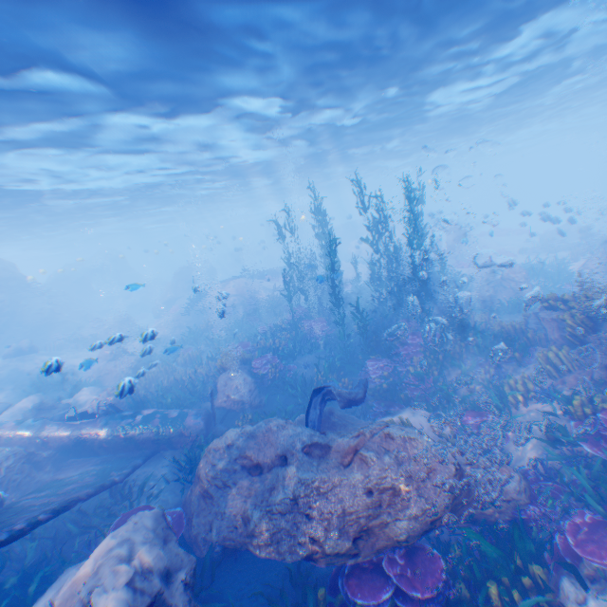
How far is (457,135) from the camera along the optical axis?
31234mm

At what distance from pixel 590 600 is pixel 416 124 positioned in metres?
27.7

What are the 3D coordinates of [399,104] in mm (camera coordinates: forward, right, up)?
(18984, 6022, 12429)

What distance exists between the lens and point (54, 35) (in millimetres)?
8203

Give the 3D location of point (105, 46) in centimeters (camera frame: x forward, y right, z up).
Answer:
(901, -587, 761)

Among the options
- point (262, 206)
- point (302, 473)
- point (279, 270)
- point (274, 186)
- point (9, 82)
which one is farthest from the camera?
point (262, 206)

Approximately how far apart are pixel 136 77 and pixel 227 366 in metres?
11.3

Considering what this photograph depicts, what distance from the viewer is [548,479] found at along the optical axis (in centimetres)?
658

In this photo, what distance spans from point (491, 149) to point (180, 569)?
58.5 meters

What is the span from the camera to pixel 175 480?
28.1ft

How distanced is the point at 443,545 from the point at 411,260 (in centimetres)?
1014

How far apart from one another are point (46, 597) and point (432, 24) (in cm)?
1893

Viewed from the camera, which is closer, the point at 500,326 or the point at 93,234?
the point at 500,326

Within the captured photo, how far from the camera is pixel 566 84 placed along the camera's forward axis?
72.9 ft

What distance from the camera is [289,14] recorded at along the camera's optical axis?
30.5ft

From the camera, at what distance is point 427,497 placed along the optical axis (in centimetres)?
525

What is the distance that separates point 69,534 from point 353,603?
7.05 meters

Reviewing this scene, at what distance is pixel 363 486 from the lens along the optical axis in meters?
5.54

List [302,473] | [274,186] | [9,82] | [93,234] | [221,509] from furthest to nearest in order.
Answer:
[93,234] → [274,186] → [9,82] → [221,509] → [302,473]

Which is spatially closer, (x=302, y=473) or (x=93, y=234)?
(x=302, y=473)

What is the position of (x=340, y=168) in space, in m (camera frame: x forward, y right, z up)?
(35.62, 4.40, 15.86)

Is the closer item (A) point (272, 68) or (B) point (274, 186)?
(A) point (272, 68)

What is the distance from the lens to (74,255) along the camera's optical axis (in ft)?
242
